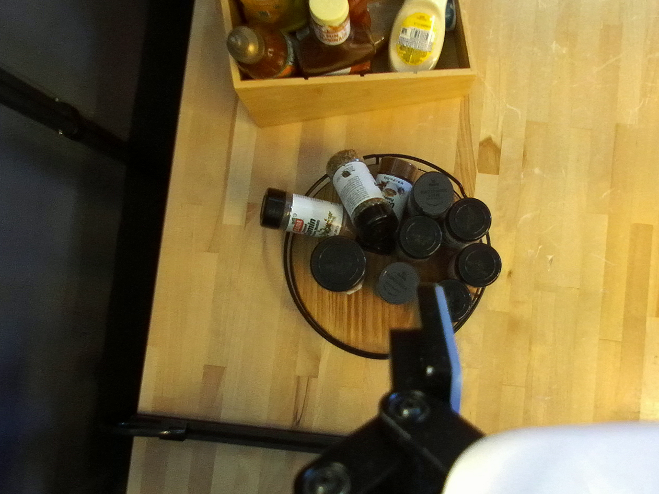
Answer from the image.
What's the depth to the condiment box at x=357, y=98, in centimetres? 65.1
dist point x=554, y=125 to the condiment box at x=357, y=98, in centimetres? 25.4
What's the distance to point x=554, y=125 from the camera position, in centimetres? 67.9
